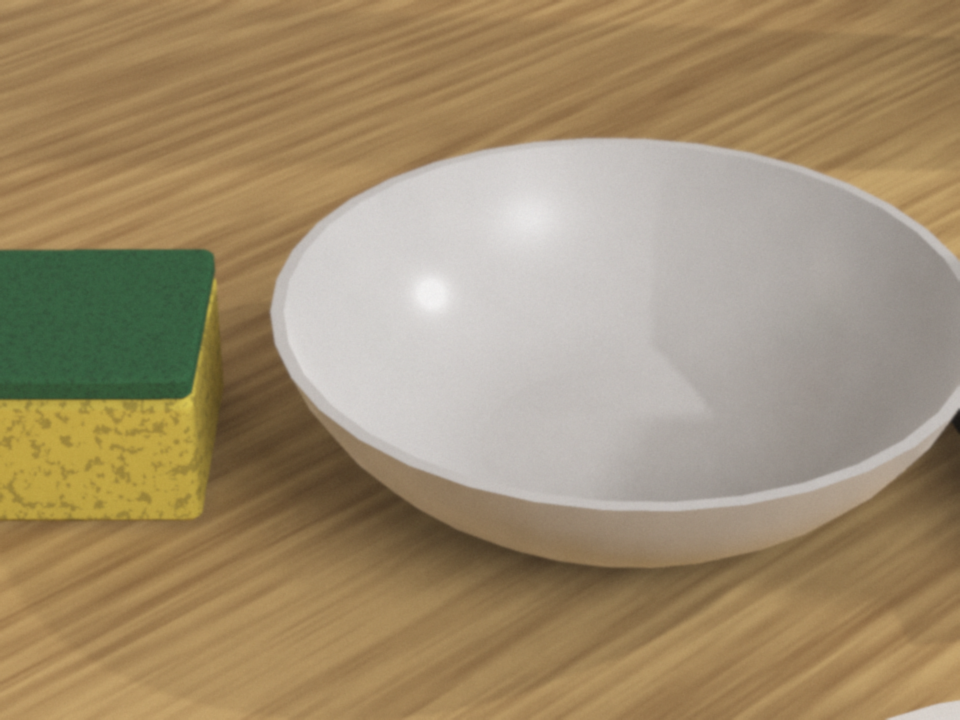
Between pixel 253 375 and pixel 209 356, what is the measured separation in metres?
0.038

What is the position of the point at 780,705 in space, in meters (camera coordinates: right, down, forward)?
(0.061, 0.070, 0.449)

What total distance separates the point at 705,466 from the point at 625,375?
0.139 ft

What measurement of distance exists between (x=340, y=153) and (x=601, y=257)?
121 mm

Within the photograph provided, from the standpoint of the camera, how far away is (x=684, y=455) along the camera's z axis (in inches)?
20.33

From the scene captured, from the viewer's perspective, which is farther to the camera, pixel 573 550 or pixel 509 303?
pixel 509 303

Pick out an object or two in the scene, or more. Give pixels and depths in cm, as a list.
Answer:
- bowl [624, 346]: 55.5 cm

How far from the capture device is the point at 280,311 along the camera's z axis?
0.494 meters

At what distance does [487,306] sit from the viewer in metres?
0.554

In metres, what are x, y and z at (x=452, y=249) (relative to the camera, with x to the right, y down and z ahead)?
(-0.007, -0.028, 0.554)

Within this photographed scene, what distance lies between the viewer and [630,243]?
0.565 m

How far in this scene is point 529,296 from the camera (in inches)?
22.00

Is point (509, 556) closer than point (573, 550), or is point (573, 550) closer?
point (573, 550)

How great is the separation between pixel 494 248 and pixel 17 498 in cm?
13.9

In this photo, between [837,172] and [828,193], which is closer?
[828,193]

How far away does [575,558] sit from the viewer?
18.00 inches

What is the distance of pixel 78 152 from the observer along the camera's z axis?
2.150 feet

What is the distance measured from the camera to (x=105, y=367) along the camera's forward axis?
482 mm
